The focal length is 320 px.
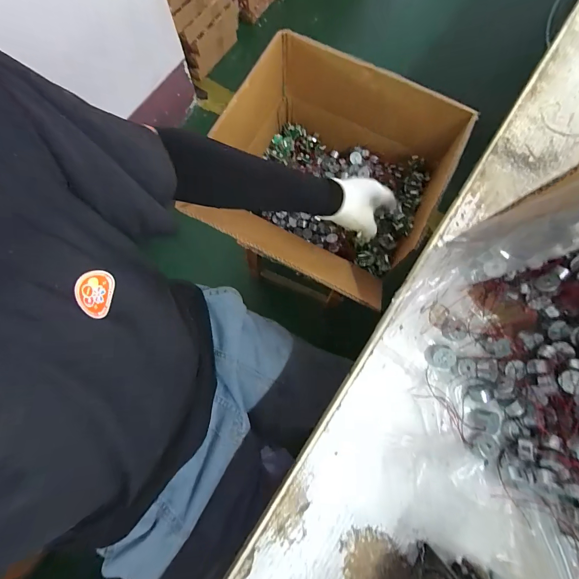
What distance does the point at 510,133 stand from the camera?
0.45 meters

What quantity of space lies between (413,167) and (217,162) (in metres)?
0.40

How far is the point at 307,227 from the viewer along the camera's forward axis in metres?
0.69

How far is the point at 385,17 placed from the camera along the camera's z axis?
5.599ft

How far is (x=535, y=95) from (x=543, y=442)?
1.511 ft

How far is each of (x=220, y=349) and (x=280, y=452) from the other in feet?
0.61

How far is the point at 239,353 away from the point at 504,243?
1.225 ft

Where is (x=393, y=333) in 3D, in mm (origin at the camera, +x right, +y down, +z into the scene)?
(126, 53, 391)

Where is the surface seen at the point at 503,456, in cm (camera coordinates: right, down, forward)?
(23.1, 18.0, 34.9)

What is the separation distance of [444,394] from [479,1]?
1.86 m

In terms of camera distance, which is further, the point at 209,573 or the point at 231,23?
the point at 231,23

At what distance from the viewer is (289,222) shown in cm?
69.9

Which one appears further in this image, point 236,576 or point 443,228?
point 443,228

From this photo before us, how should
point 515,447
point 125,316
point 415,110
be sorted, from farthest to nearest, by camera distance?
point 415,110 → point 515,447 → point 125,316

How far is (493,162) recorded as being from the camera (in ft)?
1.43

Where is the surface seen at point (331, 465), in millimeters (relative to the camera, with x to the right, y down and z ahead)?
(45, 191, 351)

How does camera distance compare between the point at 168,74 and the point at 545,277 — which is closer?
the point at 545,277

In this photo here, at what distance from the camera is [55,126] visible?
8.52 inches

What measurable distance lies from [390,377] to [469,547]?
185 millimetres

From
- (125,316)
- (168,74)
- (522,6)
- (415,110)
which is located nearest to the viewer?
(125,316)

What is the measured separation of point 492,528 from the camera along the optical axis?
1.109 feet

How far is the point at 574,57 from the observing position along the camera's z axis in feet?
1.57

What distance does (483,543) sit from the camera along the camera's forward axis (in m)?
0.34
